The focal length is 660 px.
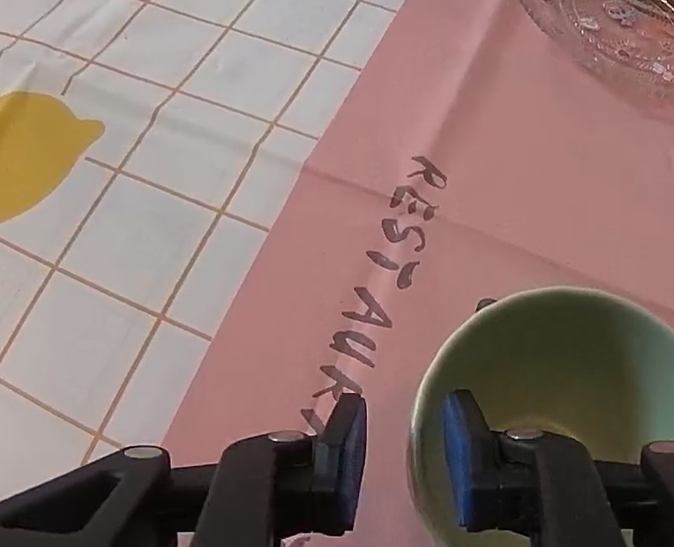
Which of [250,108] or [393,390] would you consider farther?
[250,108]

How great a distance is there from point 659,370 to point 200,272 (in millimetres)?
162

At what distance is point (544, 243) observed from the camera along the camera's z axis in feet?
0.842

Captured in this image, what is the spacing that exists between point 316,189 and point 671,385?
153 mm

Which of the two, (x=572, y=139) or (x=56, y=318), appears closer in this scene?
(x=56, y=318)

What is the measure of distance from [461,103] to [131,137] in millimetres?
148

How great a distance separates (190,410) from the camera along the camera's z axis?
0.713ft

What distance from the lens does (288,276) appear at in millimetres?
243

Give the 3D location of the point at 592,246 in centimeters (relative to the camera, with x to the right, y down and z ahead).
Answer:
(10.5, -1.1, 25.8)

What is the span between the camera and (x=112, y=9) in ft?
1.010

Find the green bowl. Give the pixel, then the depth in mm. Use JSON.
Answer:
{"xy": [573, 368], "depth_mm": 191}

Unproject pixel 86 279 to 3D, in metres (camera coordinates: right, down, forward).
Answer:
(-0.095, 0.003, 0.238)

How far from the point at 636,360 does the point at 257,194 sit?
6.08 inches

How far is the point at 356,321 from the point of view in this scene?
0.236m

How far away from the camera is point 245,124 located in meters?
0.275

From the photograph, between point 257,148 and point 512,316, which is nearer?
point 512,316

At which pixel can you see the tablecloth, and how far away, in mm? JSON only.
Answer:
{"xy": [73, 15], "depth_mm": 305}

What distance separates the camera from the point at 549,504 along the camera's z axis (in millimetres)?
79

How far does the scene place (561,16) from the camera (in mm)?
324
